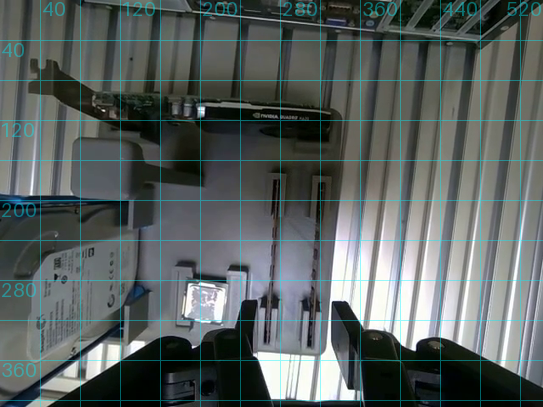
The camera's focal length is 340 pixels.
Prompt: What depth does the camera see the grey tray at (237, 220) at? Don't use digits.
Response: Eleven inches.

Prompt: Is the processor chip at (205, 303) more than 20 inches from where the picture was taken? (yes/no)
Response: No.

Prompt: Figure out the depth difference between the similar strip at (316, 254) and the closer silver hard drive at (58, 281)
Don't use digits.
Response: Four inches.

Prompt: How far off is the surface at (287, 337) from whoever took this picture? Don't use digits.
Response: Twelve inches.

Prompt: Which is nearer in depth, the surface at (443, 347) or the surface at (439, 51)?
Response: The surface at (443, 347).

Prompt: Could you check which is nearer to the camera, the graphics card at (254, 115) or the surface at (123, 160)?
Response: The surface at (123, 160).

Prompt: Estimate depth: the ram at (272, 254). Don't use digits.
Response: Eleven inches.

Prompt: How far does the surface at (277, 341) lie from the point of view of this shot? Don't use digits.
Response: Twelve inches.

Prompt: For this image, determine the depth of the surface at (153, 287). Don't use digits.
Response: Twelve inches.

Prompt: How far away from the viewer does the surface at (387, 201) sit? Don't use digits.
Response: Eleven inches.

